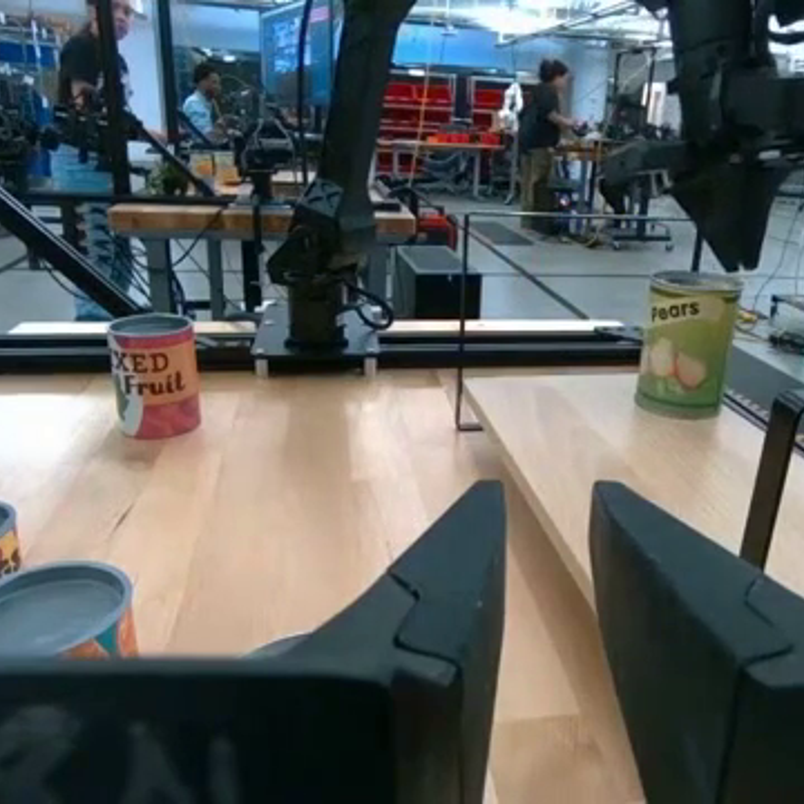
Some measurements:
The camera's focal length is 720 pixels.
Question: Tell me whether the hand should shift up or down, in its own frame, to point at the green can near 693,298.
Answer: down

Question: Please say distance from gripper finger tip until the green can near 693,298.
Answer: around 43.7 centimetres

